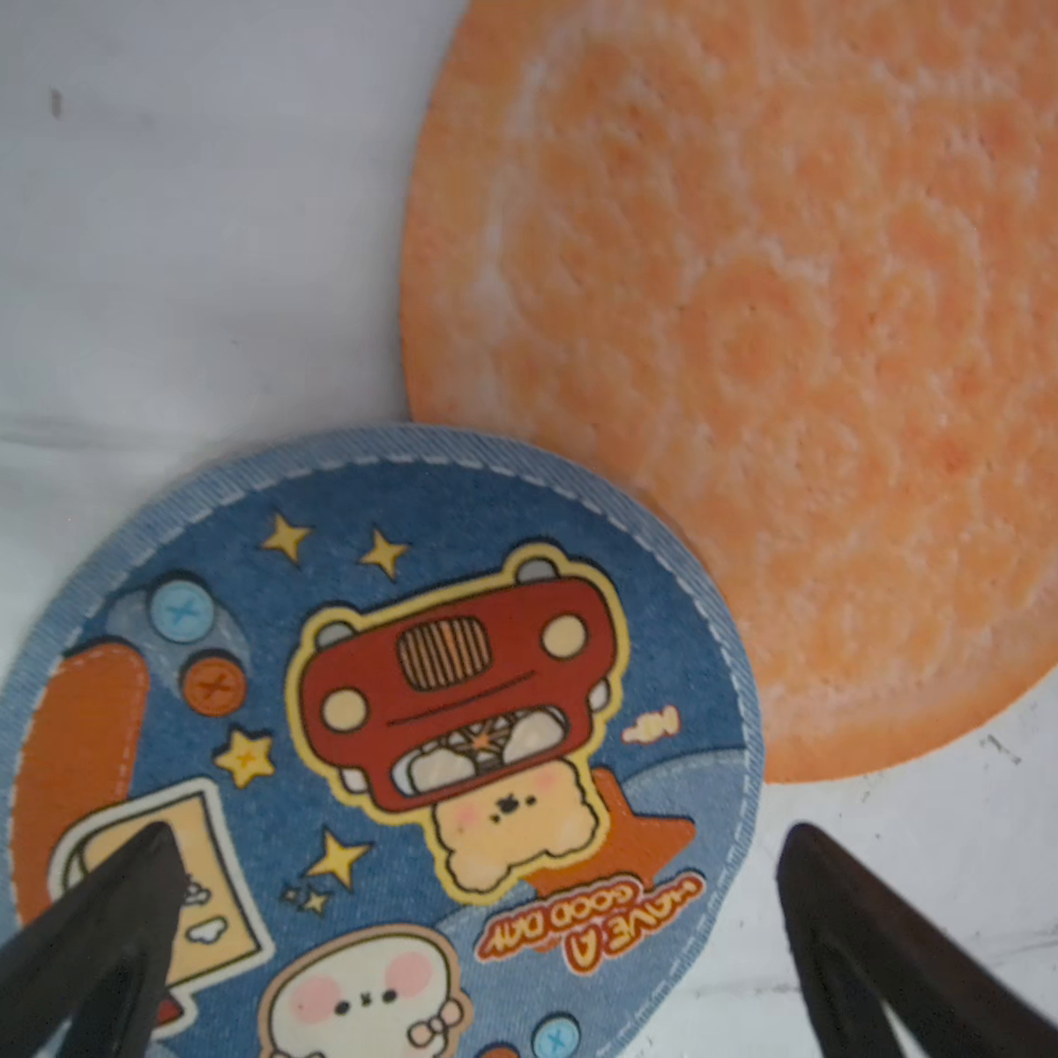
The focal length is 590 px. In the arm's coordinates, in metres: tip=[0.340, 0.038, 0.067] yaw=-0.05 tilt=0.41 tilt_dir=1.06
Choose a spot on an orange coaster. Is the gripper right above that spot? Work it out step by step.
Orange coaster: pixel (811, 251)
Spot straight below the gripper: (459, 739)
Gap right in the image ≈ 0.078 m
Gap up in the image ≈ 0.102 m
Image right, in the arm's axes = (cos(yaw), sin(yaw)) = (cos(-0.05), sin(-0.05)) = (0.999, -0.050)
Image up, in the arm's axes = (-sin(yaw), cos(yaw)) = (0.050, 0.999)
Move = gap right × image right + gap up × image up = 0.078 × (0.999, -0.050) + 0.102 × (0.050, 0.999) = (0.083, 0.098) m
Goal = tip + move = (0.340, 0.038) + (0.083, 0.098) = (0.423, 0.136) m
Length of the move = √(0.083² + 0.098²) = 0.128 m
Lined up (within 0.02 m)? 0.128 ≥ 0.02, so no
